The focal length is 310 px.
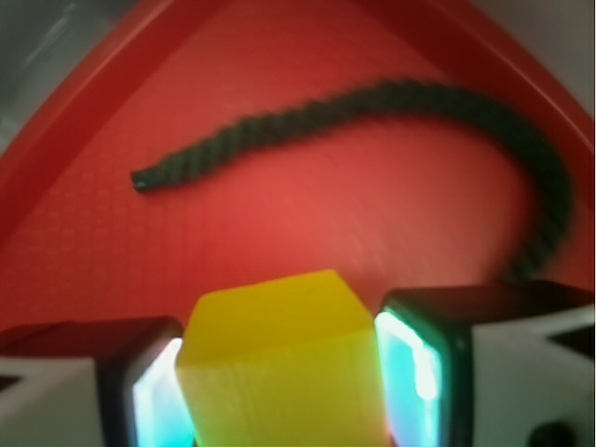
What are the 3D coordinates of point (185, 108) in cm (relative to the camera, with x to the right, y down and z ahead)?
(-4.2, -5.1, 13.0)

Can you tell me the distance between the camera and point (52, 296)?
12.7 centimetres

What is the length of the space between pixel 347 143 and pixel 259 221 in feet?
0.157

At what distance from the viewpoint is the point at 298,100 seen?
12.7 cm

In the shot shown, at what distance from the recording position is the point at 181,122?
129mm

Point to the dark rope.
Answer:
[373, 101]

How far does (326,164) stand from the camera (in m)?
0.124

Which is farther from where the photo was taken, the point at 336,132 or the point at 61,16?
the point at 61,16

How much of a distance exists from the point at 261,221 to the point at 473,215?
8.4 centimetres

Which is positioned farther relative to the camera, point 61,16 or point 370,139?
point 61,16

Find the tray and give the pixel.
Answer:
[186,234]

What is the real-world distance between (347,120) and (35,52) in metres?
0.211

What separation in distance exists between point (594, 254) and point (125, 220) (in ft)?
0.638

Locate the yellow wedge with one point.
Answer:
(280, 368)

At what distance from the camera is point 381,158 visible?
123 millimetres

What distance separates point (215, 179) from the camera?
12.7 centimetres

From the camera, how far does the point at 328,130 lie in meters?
0.125

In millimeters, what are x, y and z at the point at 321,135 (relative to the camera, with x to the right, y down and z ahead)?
(16, -38, 125)

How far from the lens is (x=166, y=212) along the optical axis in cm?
12.7
